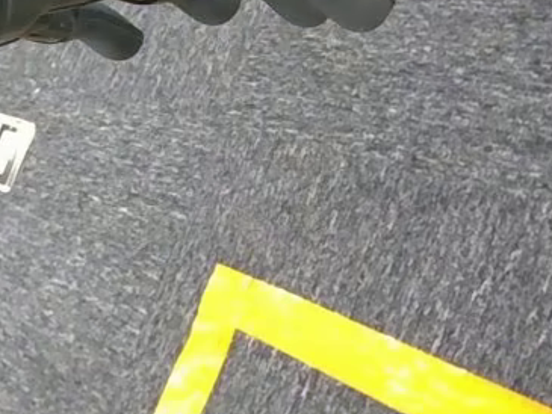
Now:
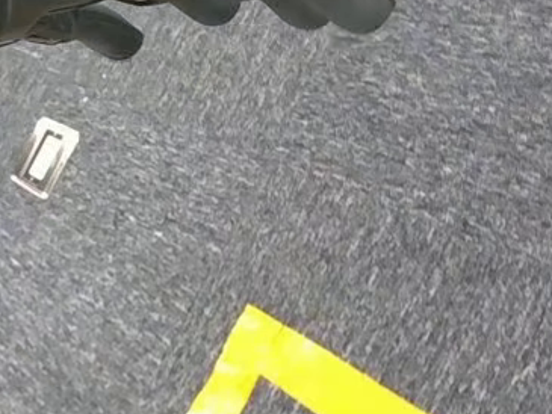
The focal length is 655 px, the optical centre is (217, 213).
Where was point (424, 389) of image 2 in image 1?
[391, 317]
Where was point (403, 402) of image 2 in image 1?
[373, 333]
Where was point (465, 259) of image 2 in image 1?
[417, 191]
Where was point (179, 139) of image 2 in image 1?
[134, 116]
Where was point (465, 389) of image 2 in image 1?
[429, 311]
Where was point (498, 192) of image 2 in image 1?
[441, 125]
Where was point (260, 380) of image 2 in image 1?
[237, 333]
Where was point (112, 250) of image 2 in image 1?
[80, 231]
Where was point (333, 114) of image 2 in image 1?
[279, 72]
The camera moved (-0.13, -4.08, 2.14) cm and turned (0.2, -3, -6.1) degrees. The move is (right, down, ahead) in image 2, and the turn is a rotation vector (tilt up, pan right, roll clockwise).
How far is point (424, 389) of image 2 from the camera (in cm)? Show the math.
In image 1: (391, 317)
Lens distortion: small
Corrected for the turn = (391, 317) rotated by (-0.2, 3, 6.1) degrees = (416, 341)
Disparity in y = 341 - 389 = -48 px
Pixels from centre = 341 - 213 = 128 px
Depth = (focal length * move down - pixels from centre * move ahead) / disparity = (655 * (-4.08) - 128 * 2.14) / (-48) = (-2672.4 - 273.92) / (-48) = -2946.32 / (-48) = 61.4 cm
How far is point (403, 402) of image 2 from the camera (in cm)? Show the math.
In image 1: (373, 333)
Lens distortion: small
Corrected for the turn = (373, 333) rotated by (-0.2, 3, 6.1) degrees = (396, 355)
Disparity in y = 355 - 402 = -47 px
Pixels from centre = 355 - 213 = 142 px
Depth = (focal length * move down - pixels from centre * move ahead) / disparity = (655 * (-4.08) - 142 * 2.14) / (-47) = (-2672.4 - 303.88) / (-47) = -2976.28 / (-47) = 63.3 cm
